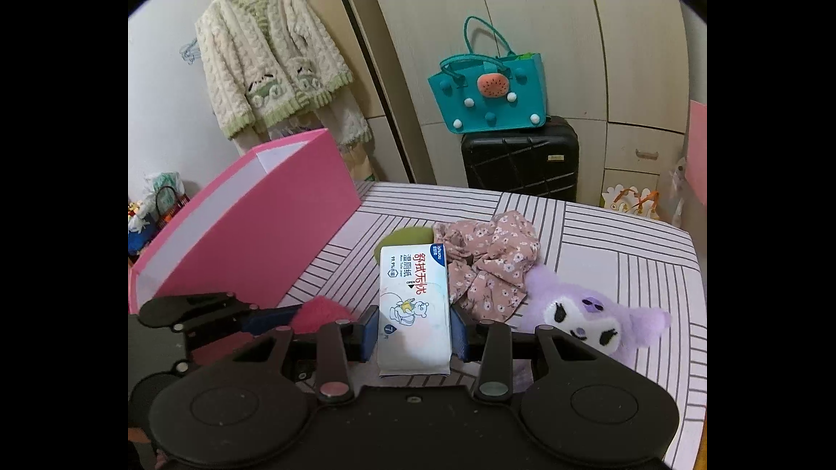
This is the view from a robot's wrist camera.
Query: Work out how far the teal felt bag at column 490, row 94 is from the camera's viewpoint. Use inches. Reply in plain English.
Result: Depth: 22.5 in.
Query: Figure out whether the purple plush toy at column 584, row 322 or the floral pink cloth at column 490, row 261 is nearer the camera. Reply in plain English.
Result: the purple plush toy
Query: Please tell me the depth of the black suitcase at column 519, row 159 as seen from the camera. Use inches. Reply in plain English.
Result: Depth: 26.1 in.
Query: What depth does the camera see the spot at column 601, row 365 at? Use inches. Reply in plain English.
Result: Close to 2.4 in.
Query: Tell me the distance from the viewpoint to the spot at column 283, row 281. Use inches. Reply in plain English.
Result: Close to 9.8 in.
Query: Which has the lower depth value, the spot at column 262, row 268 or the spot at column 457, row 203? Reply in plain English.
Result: The spot at column 262, row 268 is in front.
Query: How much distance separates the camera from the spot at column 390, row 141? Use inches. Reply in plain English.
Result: Roughly 45.6 in from the viewpoint.
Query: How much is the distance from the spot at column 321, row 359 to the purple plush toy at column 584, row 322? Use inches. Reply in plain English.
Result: 5.0 in
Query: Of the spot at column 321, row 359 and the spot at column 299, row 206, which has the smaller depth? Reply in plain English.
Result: That's the spot at column 321, row 359.
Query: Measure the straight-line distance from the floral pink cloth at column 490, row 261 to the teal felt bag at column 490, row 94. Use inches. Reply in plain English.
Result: Approximately 22.9 in.
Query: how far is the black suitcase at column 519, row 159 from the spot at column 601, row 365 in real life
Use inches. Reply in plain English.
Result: Roughly 27.7 in.
